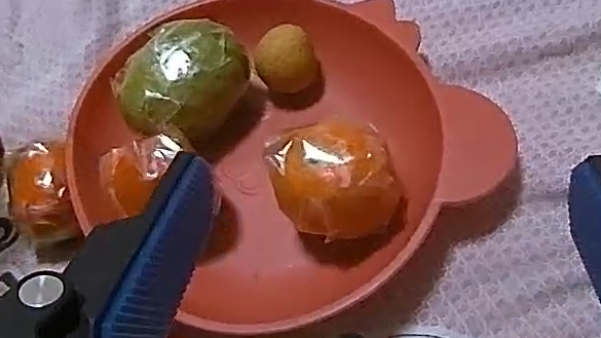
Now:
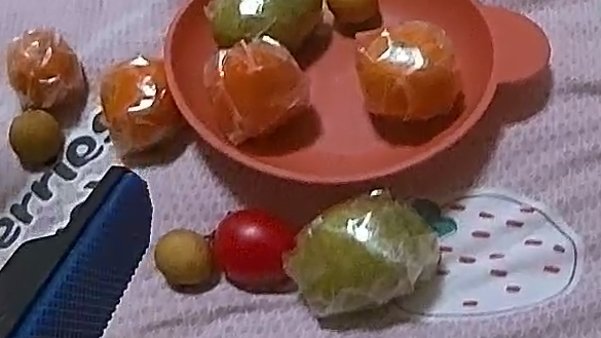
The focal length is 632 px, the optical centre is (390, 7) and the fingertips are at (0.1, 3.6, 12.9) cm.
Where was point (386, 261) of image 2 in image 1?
out of view
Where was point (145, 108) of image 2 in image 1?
[42, 207]
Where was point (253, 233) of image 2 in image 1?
out of view
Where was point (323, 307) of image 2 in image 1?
out of view
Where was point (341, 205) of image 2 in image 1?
out of view
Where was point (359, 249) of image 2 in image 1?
out of view
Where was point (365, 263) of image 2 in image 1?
out of view
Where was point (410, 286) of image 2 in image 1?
out of view
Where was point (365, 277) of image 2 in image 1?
out of view
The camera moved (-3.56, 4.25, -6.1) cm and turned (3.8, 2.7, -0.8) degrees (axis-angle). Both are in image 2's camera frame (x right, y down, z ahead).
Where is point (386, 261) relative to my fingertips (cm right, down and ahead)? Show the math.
In image 1: out of view, so can't triangulate
Depth ≈ 19.4 cm
Right of the camera ≈ -0.1 cm
Down from the camera ≈ 8.3 cm
Offset = (right, down, depth) - fingertips = (-0.1, 8.3, 19.4) - (0.1, 3.6, 12.9) = (-0.2, 4.7, 6.5) cm
Between the fingers? no
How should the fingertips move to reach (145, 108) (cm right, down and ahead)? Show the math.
In image 1: (42, 207)
Lens distortion: too large to triangulate
Depth ≈ 24.8 cm
Right of the camera ≈ -10.2 cm
Down from the camera ≈ 4.2 cm
Offset = (right, down, depth) - fingertips = (-10.2, 4.2, 24.8) - (0.1, 3.6, 12.9) = (-10.3, 0.6, 11.9) cm
Between the fingers? no
